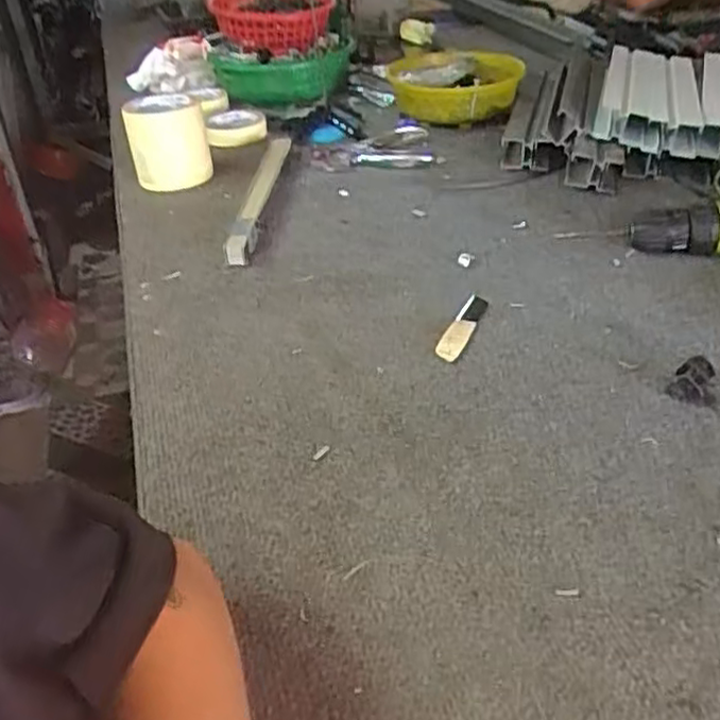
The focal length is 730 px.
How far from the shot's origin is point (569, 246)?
2.315 ft

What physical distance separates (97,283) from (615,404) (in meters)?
2.305

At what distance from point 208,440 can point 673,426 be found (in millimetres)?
319

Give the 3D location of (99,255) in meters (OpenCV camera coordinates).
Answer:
(-0.899, -0.361, 2.524)

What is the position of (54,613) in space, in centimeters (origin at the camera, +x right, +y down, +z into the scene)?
(-12.1, 10.0, 28.9)

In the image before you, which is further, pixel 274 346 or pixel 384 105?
pixel 384 105

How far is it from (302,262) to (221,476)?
0.989ft

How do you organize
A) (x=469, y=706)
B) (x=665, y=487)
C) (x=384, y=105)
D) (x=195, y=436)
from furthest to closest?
(x=384, y=105) → (x=195, y=436) → (x=665, y=487) → (x=469, y=706)

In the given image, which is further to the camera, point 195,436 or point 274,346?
point 274,346

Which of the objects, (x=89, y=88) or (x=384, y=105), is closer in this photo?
(x=384, y=105)

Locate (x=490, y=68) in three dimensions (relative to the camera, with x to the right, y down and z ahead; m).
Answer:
(0.178, -0.400, 1.004)

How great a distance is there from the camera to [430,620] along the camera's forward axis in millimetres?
386

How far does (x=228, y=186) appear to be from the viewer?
850 mm

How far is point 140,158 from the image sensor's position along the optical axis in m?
0.844

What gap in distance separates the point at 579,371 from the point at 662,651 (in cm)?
23.5

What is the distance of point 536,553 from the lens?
416mm

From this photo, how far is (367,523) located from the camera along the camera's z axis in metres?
0.442

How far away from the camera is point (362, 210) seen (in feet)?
2.643

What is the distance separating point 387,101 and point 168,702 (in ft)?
2.858

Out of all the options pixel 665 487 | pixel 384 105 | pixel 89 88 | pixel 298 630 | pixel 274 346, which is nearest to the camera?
pixel 298 630

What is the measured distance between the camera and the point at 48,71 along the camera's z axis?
7.567 ft

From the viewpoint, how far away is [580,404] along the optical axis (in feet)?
1.715

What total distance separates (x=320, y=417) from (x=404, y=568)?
14.6 centimetres
